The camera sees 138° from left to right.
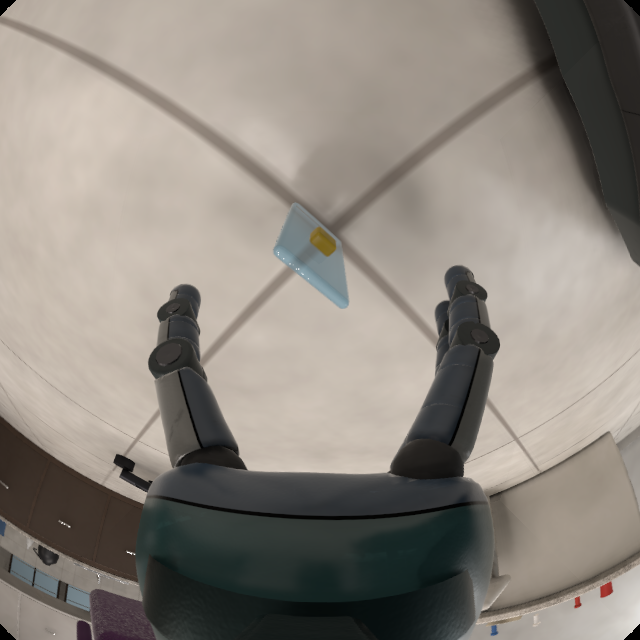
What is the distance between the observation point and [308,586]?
0.021 metres

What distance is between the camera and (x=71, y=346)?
0.862 feet

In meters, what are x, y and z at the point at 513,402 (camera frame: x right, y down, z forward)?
(0.304, 0.130, 0.327)

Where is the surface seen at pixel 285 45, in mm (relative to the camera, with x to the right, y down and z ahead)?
(-20, -158, 94)

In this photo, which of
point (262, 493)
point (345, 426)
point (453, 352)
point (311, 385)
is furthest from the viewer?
point (345, 426)

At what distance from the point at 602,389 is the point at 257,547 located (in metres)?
0.742

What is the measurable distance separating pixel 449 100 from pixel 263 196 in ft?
0.451

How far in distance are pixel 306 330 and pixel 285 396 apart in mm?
108

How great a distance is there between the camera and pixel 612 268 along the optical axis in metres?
0.169

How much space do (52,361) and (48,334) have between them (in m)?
0.091

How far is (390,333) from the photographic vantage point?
23.4 centimetres

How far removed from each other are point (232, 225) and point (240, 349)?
12.4 cm

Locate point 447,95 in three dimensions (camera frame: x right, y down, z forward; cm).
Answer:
(7.8, -13.8, 10.9)

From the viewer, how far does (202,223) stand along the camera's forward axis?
16.9 cm

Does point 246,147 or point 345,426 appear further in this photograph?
point 345,426

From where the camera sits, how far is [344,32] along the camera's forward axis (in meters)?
0.087

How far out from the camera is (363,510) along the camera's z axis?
3.2 cm

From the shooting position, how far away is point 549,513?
652 mm

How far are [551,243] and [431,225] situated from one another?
0.412 feet

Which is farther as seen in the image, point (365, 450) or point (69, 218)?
point (365, 450)

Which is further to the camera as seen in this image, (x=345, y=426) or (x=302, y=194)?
(x=345, y=426)

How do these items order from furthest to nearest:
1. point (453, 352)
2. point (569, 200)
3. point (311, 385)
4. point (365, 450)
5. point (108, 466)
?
1. point (108, 466)
2. point (365, 450)
3. point (311, 385)
4. point (569, 200)
5. point (453, 352)

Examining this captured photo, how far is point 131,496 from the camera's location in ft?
4.891
